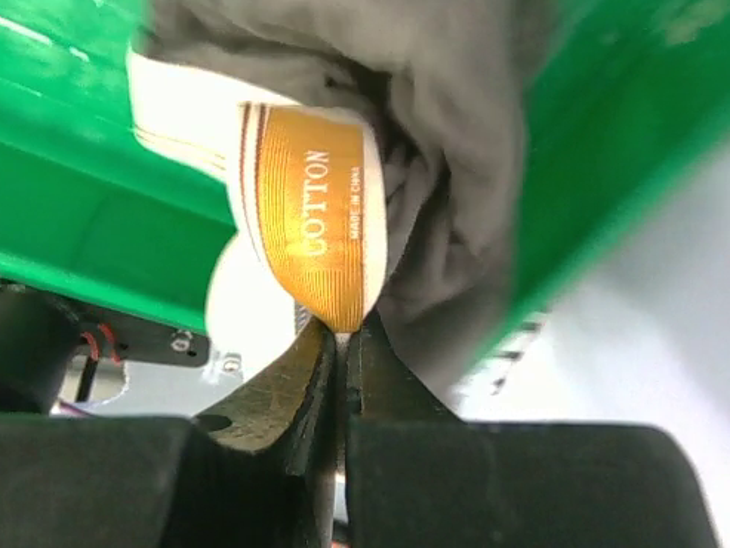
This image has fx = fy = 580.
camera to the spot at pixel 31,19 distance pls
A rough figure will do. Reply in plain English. I'd estimate 0.21 m.
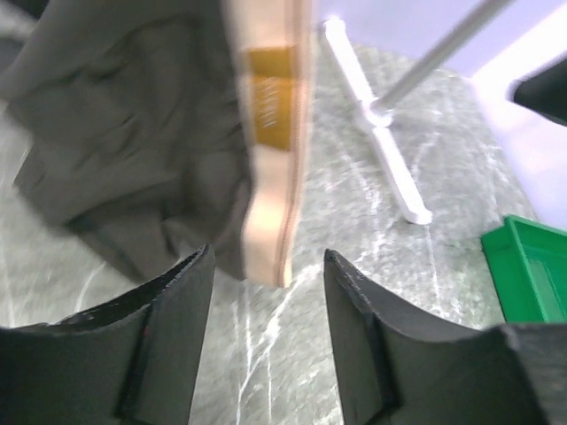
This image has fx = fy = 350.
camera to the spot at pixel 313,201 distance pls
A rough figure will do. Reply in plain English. I'd estimate 0.43 m.
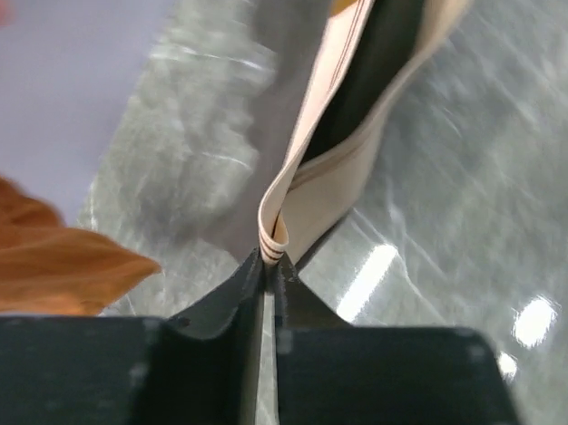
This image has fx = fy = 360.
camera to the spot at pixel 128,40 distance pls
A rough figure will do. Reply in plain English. I'd estimate 0.52 m.
